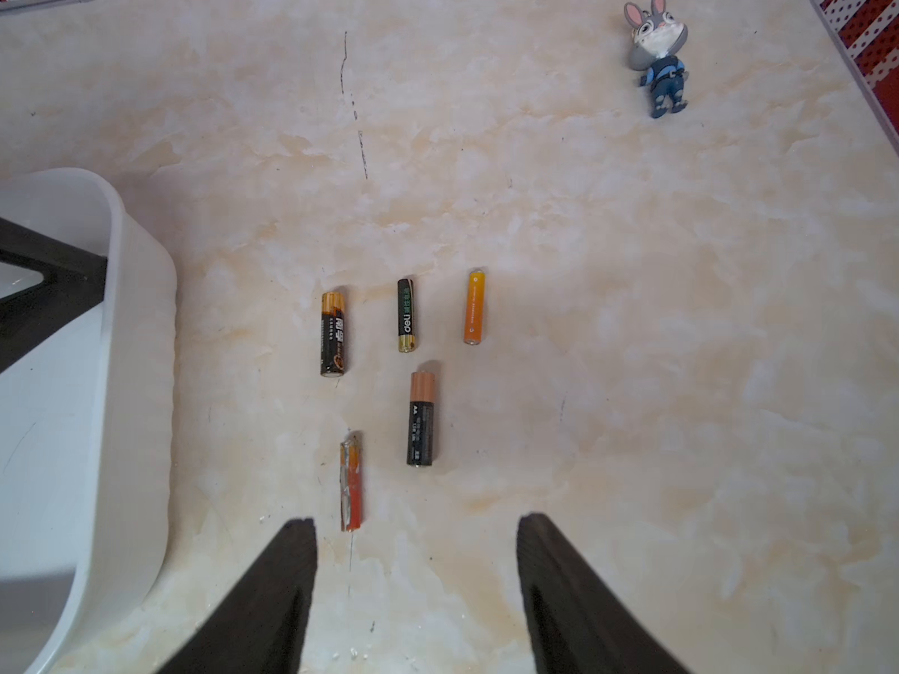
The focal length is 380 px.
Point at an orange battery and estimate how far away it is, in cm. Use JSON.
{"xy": [477, 279], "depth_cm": 23.8}
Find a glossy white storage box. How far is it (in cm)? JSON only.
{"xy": [20, 471], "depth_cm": 23.6}
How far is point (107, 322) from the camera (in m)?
0.188
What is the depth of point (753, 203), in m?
0.245
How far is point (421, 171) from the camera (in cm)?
27.8
